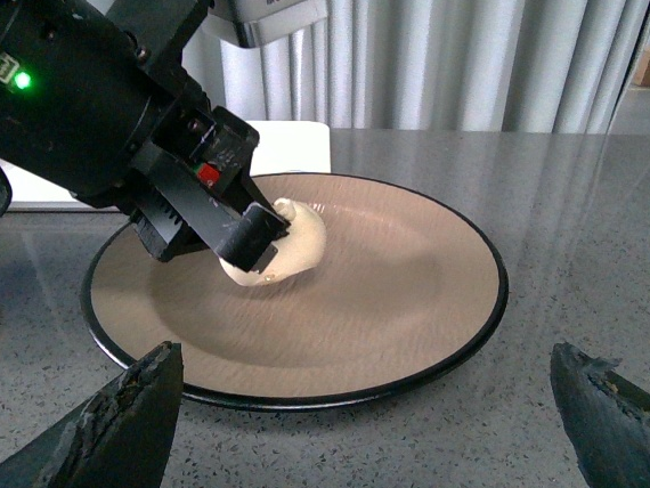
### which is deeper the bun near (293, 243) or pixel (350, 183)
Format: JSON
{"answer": "pixel (350, 183)"}

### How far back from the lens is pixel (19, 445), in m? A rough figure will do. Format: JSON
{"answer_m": 0.20}

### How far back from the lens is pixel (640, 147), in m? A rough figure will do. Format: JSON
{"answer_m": 0.59}

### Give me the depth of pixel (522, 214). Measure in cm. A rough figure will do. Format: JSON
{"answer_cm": 41}

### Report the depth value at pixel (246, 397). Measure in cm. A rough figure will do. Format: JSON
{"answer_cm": 16}

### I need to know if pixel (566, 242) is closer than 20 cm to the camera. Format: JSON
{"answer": false}

